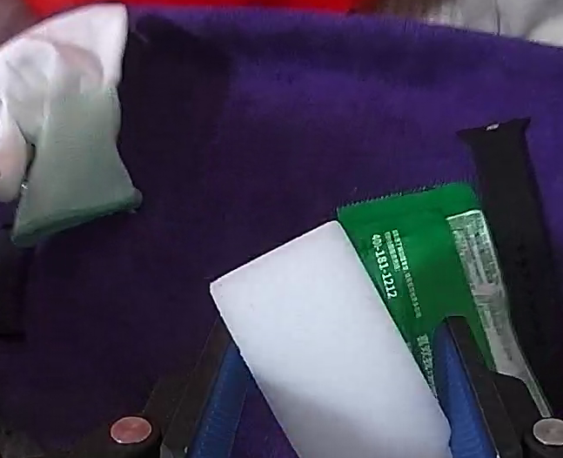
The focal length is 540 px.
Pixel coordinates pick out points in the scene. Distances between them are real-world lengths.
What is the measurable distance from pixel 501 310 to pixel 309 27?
0.151m

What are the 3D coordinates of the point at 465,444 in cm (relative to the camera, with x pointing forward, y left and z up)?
(8.5, -3.1, -3.8)

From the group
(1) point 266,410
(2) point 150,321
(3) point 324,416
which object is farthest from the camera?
(2) point 150,321

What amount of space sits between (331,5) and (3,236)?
205 millimetres

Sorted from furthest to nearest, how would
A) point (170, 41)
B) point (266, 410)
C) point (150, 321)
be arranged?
point (170, 41) → point (150, 321) → point (266, 410)

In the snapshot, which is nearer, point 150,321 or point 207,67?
point 150,321

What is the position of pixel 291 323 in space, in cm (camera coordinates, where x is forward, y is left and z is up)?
(11.4, -0.2, -2.0)

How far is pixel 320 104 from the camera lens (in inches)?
9.72

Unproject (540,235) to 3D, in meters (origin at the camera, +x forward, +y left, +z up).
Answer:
(0.186, -0.098, -0.004)

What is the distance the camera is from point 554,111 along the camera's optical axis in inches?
7.79

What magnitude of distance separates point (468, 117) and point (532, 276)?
7.8 cm

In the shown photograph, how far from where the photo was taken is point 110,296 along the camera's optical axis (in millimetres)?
225

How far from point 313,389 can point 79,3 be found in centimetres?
28.8

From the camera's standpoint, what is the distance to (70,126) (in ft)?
0.743

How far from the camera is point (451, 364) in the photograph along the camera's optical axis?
0.101 meters

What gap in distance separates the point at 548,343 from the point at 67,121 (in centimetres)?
21.7

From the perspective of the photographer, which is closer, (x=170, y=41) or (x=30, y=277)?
(x=30, y=277)

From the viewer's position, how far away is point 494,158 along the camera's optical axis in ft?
0.681

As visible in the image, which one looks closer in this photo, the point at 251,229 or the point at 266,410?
the point at 266,410

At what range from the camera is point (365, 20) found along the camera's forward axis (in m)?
0.224

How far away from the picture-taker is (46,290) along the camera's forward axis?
0.235 meters

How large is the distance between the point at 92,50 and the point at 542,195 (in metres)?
0.207

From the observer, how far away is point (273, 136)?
0.245 metres
